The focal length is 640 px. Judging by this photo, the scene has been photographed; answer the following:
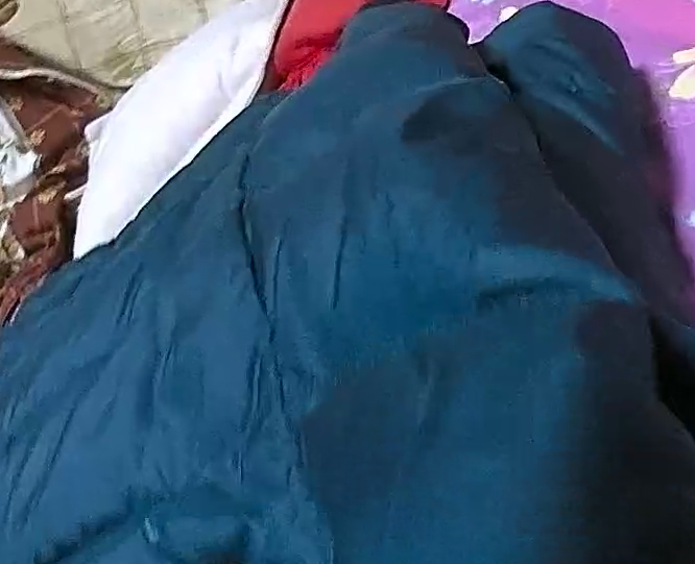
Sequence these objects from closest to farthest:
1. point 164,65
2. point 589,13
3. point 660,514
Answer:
point 660,514 → point 589,13 → point 164,65

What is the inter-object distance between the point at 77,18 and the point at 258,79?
512 mm

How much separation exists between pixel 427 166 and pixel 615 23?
204 millimetres

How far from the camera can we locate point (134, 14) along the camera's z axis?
906mm

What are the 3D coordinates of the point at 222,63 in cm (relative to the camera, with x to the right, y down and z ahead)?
(-13.0, -22.6, 62.7)

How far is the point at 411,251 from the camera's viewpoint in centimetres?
12.3

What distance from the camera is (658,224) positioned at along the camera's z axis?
0.507 feet

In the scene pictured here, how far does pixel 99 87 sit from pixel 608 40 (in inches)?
35.46

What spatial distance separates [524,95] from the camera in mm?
176

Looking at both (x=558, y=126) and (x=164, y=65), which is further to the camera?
(x=164, y=65)

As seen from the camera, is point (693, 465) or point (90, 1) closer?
point (693, 465)

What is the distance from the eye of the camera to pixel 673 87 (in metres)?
0.214

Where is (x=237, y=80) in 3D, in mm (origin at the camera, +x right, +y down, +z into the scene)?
(-109, -196, 600)

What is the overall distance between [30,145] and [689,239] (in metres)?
0.988

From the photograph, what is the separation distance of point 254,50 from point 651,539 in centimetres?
59.5

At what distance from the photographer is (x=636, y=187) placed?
0.157 meters

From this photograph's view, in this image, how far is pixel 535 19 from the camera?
20.0 centimetres

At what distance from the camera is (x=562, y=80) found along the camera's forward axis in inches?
7.04

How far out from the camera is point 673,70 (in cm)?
22.1

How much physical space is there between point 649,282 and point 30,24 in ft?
3.261

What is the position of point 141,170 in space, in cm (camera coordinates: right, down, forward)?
(-22.2, -12.6, 66.8)

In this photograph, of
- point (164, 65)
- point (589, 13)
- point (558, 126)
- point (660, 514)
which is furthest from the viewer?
point (164, 65)
